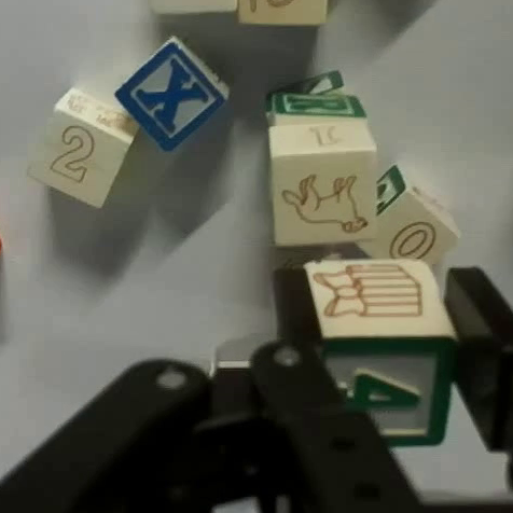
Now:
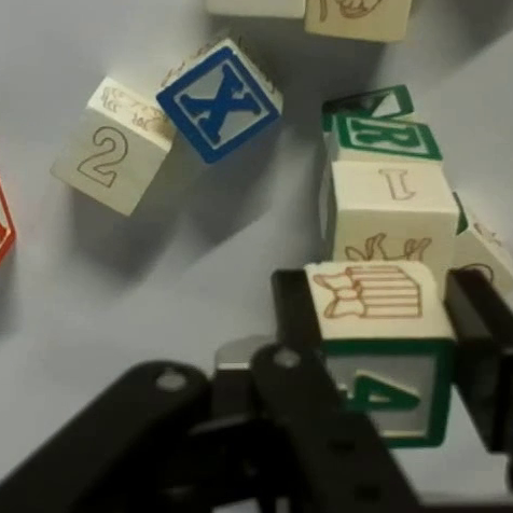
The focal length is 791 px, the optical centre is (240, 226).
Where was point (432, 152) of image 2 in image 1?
[358, 112]
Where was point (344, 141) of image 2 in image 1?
[279, 110]
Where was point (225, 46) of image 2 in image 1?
[171, 43]
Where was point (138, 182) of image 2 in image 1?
[106, 174]
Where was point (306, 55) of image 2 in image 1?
[247, 50]
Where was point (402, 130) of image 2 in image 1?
[332, 100]
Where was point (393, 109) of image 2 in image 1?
[327, 87]
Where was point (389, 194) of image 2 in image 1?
[318, 143]
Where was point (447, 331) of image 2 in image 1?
on the gripper
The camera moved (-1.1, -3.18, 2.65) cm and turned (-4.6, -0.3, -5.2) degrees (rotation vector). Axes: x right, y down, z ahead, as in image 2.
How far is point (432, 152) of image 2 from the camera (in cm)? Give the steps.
In image 1: (358, 112)
Lens distortion: small
With the camera's turn undone = (358, 112) rotated by (4.6, 0.3, 5.2) degrees = (377, 58)
Disparity in y = 58 - 152 = -94 px
Pixels from centre = 58 - 226 = -168 px
Depth = (focal length * move down - pixels from centre * move ahead) / disparity = (791 * (-3.18) - (-168) * 2.65) / (-94) = (-2515.38 - (-445.2)) / (-94) = -2070.18 / (-94) = 22.0 cm
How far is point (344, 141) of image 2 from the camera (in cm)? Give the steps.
In image 1: (279, 110)
Lens distortion: small
With the camera's turn undone = (279, 110) rotated by (4.6, 0.3, 5.2) degrees = (297, 49)
Disparity in y = 49 - 141 = -92 px
Pixels from centre = 49 - 226 = -177 px
Depth = (focal length * move down - pixels from centre * move ahead) / disparity = (791 * (-3.18) - (-177) * 2.65) / (-92) = (-2515.38 - (-469.05)) / (-92) = -2046.33 / (-92) = 22.2 cm
